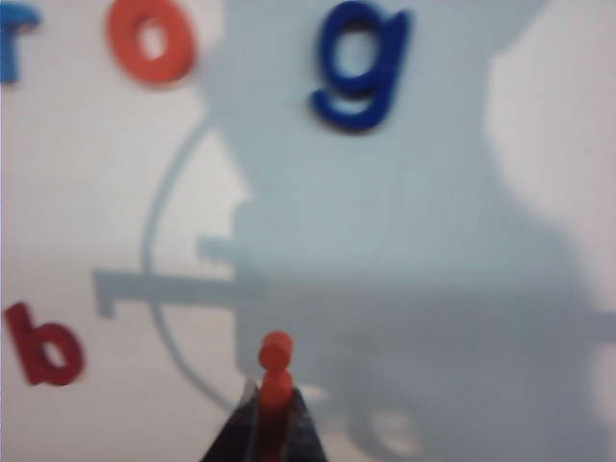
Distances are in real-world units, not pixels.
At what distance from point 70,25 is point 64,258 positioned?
0.07m

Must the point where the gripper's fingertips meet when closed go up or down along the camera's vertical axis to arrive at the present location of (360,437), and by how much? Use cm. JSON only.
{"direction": "down", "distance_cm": 3.6}

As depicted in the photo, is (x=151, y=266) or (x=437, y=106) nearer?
(x=437, y=106)

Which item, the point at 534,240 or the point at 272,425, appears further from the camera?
the point at 534,240

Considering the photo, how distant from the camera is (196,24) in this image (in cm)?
12.1

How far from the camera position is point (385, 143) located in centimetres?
12.3

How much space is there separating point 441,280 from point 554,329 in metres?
0.04

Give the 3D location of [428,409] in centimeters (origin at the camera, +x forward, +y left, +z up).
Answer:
(14.7, -3.8, -6.0)

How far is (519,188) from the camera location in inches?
4.78

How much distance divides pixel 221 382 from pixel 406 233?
0.08 m

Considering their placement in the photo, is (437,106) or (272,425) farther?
(437,106)

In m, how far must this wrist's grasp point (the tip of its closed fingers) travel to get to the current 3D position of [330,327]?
0.05

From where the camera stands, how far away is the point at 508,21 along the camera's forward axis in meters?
0.11

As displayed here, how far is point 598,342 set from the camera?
5.15 inches

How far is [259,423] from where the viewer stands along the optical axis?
0.09 metres

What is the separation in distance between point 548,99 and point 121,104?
11.9 centimetres

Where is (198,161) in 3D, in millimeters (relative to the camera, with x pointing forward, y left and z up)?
(133, 35, 21)

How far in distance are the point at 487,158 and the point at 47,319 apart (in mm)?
158

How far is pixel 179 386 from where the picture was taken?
0.16 meters

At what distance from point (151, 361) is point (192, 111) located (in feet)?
0.29

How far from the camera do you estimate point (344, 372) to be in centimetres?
14.7

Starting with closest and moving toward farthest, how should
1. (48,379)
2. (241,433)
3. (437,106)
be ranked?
(241,433) → (437,106) → (48,379)

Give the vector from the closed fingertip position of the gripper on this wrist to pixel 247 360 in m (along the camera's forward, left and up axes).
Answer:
(0.056, 0.014, -0.008)

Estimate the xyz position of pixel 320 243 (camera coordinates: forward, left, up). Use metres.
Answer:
(0.135, -0.002, -0.004)

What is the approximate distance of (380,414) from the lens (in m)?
0.15

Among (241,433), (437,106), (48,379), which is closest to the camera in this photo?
(241,433)

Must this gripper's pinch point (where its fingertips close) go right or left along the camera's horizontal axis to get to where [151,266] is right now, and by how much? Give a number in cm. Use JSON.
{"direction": "left", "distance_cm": 4.5}
